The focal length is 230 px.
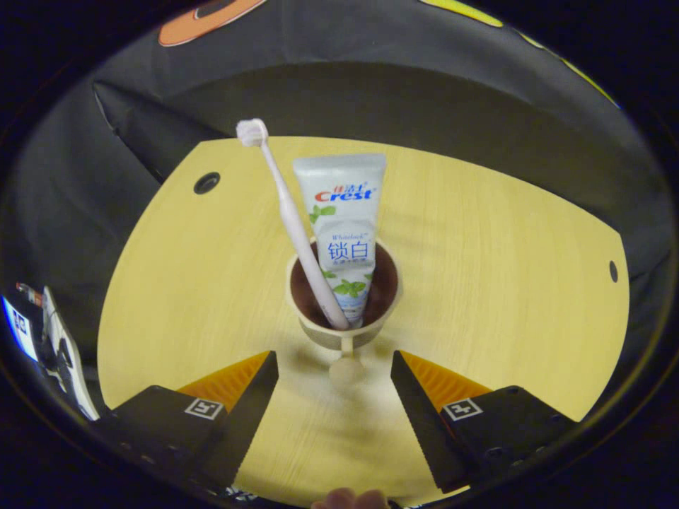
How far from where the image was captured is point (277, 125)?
43.9 cm

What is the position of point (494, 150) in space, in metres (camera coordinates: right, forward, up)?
(0.291, 0.327, 0.232)

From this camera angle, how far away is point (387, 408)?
24.4 cm

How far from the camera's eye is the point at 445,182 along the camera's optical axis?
0.411 m

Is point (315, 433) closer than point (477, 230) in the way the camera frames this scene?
Yes

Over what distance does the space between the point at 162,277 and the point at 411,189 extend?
1.664ft

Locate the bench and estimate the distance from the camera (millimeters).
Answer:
[502,282], 314 millimeters

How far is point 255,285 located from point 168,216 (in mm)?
303

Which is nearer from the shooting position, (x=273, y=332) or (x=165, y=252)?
(x=273, y=332)

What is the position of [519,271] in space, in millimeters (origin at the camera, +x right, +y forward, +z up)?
(316, 318, -24)

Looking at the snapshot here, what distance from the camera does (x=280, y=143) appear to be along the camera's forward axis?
48.7cm

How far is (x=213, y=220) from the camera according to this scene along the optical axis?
1.281 ft

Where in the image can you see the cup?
(321,332)

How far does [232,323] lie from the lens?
0.308 m

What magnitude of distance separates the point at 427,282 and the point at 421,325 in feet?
0.240

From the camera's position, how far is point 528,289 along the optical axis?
301 millimetres

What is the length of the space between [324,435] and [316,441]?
0.061 ft

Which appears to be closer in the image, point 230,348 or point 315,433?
point 315,433

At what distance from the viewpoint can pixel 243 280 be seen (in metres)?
0.337
